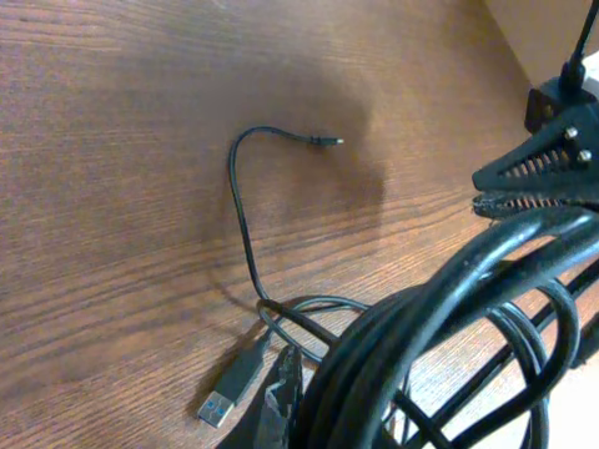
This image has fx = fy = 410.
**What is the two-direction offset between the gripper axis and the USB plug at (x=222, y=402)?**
47 millimetres left, 90 millimetres down.

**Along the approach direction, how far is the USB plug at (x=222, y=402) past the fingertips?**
66 millimetres.

